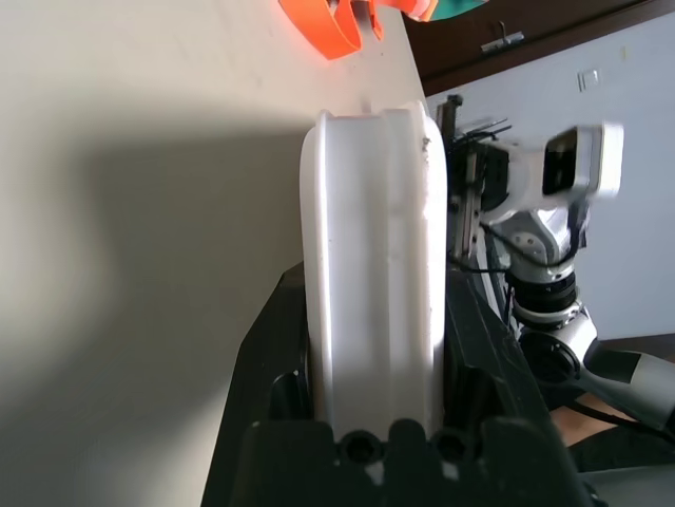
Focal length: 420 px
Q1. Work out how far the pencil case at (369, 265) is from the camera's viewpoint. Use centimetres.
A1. 8.2 centimetres.

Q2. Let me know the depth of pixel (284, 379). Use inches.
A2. I'd say 3.0 inches.

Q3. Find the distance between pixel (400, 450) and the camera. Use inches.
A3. Its depth is about 2.4 inches.

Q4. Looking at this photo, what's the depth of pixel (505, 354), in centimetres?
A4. 8.1 centimetres, roughly.

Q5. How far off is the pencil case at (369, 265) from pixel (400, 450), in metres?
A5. It comes to 0.035 metres.

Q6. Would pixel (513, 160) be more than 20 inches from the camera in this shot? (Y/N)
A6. N.

